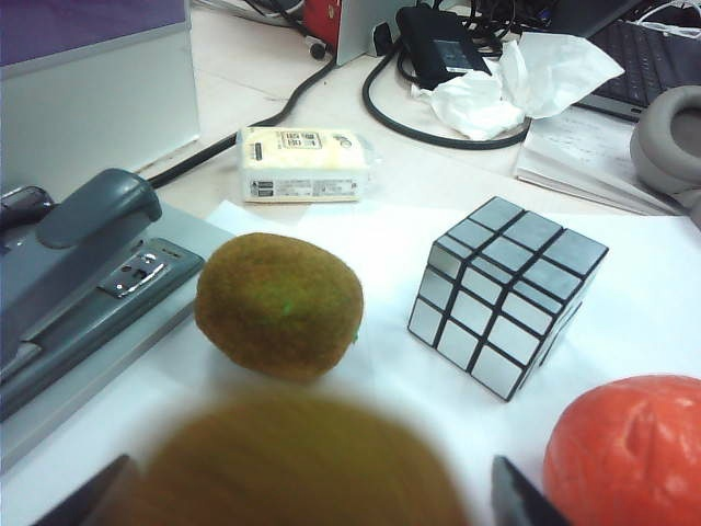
**How big is the gap between the gripper tips and the blurred kiwi in millimetres? Roughly is fine.**
99 mm from the fingertips.

**For this image, determine the depth of the stapler. Use millimetres. Roughly is fine.**
Close to 195 mm.

**In the left-right direction, how far is the stapler from the fingers in millimetres? Roughly is fine.**
Maybe 102 mm to the left.

**How much left-right adjustment before the fingers are lined up with the orange fruit in millimetres? Roughly is fine.**
From here, 84 mm to the right.

**What's the approach-axis offset to the orange fruit from the fingertips in millimetres? Roughly is fine.**
Roughly 32 mm.

